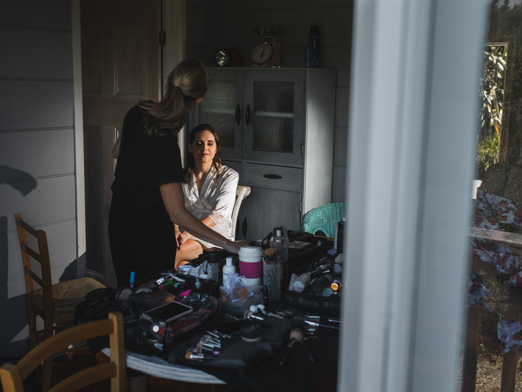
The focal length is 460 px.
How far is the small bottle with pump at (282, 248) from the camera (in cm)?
174.8
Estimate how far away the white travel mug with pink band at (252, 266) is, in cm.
164.7
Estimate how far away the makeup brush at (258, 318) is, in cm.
144.9
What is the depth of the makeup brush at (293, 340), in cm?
132.6
